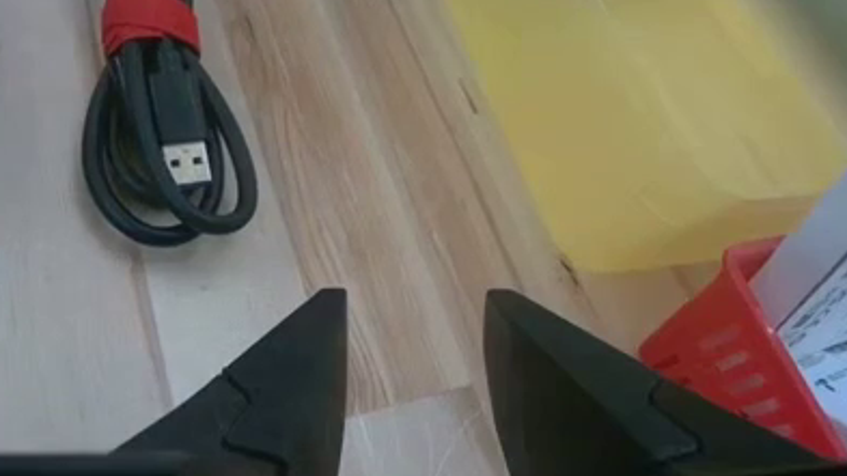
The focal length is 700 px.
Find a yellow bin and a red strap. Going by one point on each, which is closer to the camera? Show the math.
Yellow bin: pixel (705, 42), depth ~ 38.6 cm
Red strap: pixel (145, 14), depth ~ 19.9 cm
Comparison: 19.9 < 38.6
Closer: red strap
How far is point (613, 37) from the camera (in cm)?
21.7
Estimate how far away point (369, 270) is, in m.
0.217
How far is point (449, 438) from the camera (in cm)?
19.8
